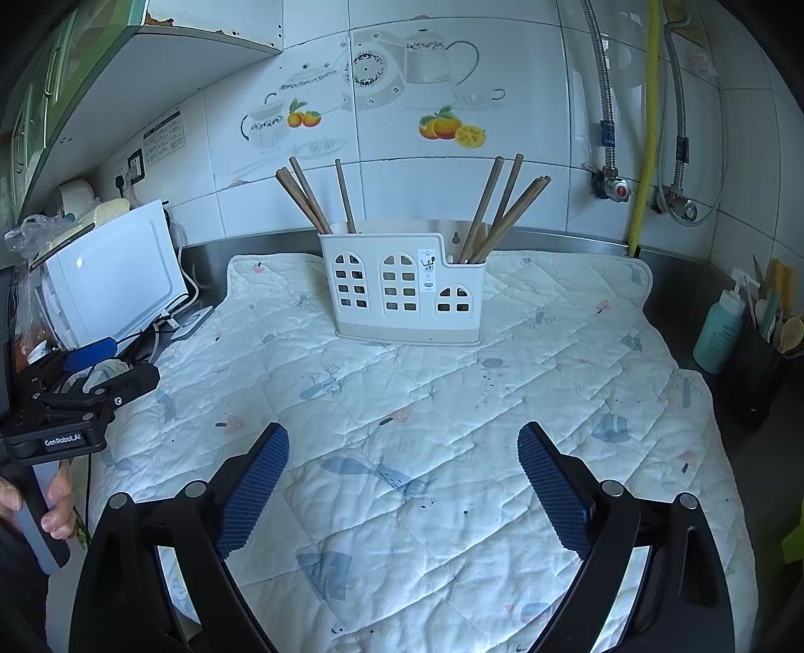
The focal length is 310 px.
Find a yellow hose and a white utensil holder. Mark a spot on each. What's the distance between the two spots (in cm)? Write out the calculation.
Yellow hose: at (646, 189), depth: about 32.2 cm
White utensil holder: at (395, 289), depth: about 35.6 cm
Offset across the image: about 42.6 cm
Depth offset = 35.6 - 32.2 = 3.4 cm
Total distance = sqrt(offset across the image^2 + depth offset^2) = sqrt(42.6^2 + 3.4^2) = 42.7 cm
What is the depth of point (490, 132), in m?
0.369
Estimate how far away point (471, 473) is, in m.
0.234
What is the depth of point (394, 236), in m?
0.318
